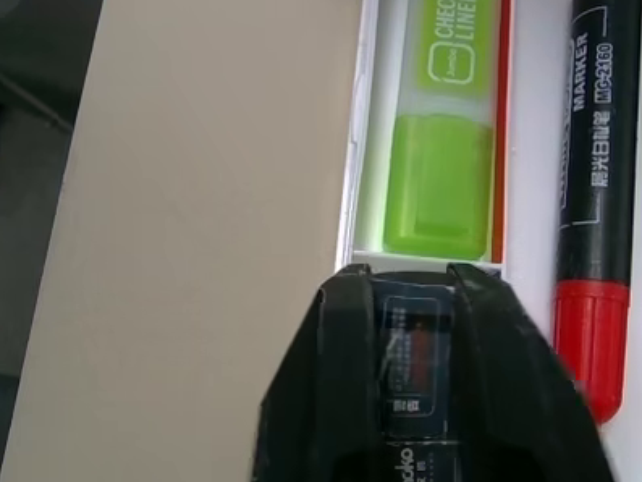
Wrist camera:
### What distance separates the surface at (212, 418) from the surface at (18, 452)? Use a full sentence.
The 3D distance between the surface at (212, 418) and the surface at (18, 452) comes to 45 millimetres.

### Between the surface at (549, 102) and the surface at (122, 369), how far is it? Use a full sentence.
A string stretched from the surface at (122, 369) to the surface at (549, 102) would measure 130 millimetres.

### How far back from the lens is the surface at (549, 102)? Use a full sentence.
The photo places the surface at (549, 102) at a depth of 171 millimetres.

